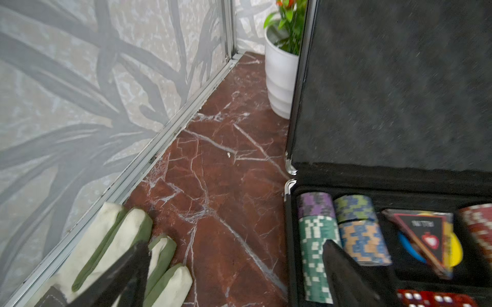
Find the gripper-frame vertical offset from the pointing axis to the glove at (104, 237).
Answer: down 8.0 centimetres
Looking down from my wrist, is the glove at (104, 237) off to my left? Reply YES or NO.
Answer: YES
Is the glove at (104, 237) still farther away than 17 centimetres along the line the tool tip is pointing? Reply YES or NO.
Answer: NO
